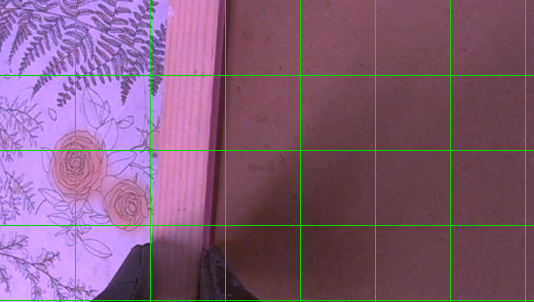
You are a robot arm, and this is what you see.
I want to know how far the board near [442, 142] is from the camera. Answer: That's 149 mm.
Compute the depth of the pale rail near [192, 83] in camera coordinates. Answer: The camera is 146 mm from the pale rail near [192, 83].
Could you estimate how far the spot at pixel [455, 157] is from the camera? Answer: Looks like 148 mm.
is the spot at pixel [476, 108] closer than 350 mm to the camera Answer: yes
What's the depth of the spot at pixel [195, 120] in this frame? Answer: Roughly 145 mm from the viewpoint.
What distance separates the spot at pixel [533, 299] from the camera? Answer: Roughly 143 mm from the viewpoint.
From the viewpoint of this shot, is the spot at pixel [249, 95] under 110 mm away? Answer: no
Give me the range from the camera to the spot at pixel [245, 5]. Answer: It's about 159 mm away.
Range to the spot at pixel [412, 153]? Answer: Close to 149 mm.
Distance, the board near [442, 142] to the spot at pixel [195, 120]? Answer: Straight line: 68 mm.
